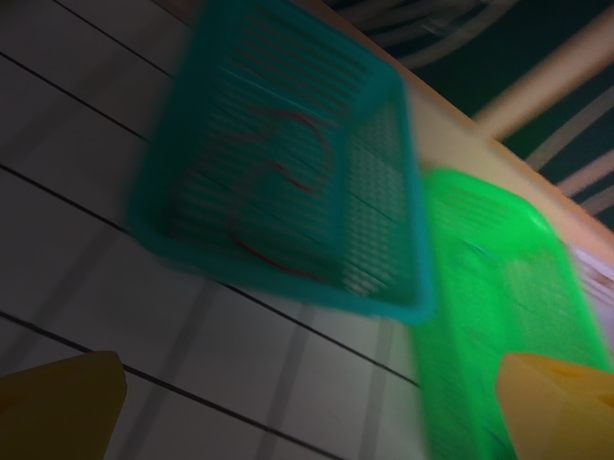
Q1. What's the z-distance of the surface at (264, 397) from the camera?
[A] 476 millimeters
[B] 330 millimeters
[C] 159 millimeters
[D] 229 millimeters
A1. [B] 330 millimeters

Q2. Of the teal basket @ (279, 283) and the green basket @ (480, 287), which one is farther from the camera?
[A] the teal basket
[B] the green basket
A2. [B] the green basket

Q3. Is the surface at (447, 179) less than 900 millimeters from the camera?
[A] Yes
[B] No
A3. [A] Yes

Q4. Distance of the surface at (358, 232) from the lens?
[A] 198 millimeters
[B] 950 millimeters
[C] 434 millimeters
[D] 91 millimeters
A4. [C] 434 millimeters

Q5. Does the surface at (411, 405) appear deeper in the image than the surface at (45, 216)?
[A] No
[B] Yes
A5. [B] Yes

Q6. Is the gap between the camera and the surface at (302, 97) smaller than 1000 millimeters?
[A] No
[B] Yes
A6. [B] Yes

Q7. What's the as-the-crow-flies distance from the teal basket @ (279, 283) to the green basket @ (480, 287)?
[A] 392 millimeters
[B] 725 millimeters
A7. [A] 392 millimeters

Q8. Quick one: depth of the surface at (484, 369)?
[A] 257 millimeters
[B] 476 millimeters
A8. [B] 476 millimeters

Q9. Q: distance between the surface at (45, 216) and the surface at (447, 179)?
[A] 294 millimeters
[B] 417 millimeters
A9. [B] 417 millimeters

